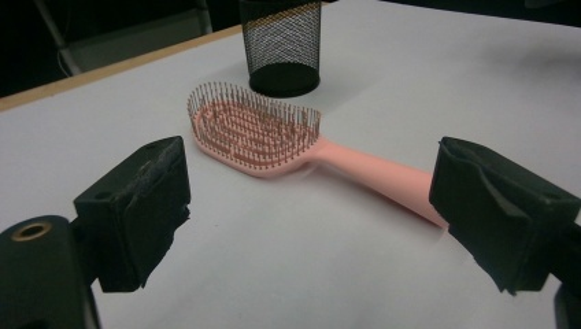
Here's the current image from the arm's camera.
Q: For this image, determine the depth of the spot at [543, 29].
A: The estimated depth of the spot at [543, 29] from the camera is 45.5 centimetres.
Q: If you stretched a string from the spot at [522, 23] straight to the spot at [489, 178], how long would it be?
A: From the spot at [522, 23] to the spot at [489, 178] it is 57.3 centimetres.
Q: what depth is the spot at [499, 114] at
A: Measured from the camera, the spot at [499, 114] is 28.6 centimetres away.
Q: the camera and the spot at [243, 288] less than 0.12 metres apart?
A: No.
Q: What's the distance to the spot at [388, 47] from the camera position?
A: The camera sees the spot at [388, 47] at a depth of 42.7 centimetres.
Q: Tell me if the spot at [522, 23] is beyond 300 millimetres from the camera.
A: Yes.
